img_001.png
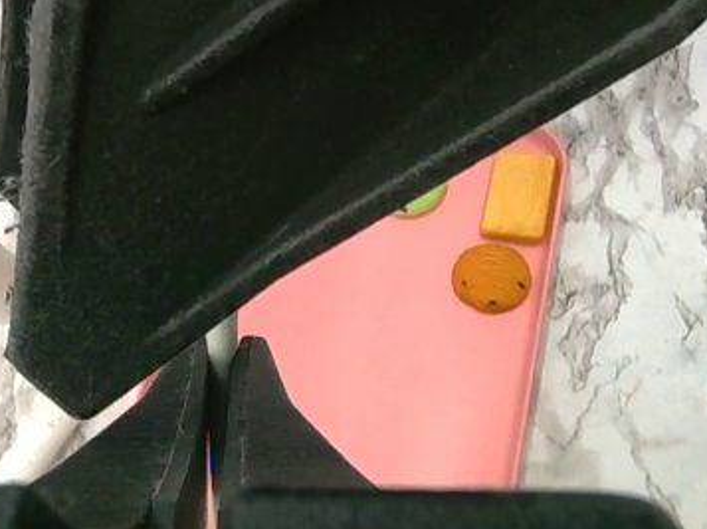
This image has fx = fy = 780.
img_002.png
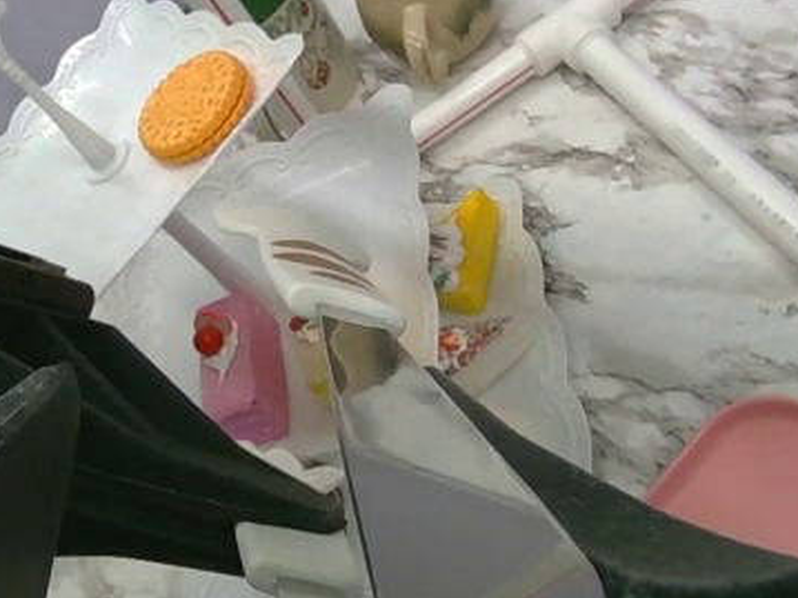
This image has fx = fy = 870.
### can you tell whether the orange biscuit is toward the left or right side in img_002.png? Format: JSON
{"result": "left"}

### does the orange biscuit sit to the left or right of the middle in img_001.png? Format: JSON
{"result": "right"}

